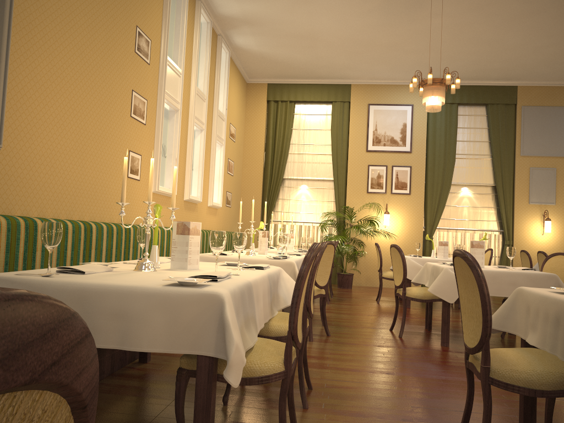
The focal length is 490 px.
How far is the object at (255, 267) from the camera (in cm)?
322.3
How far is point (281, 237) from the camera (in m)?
8.115
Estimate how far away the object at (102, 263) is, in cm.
264.1
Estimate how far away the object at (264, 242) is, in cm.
563.3
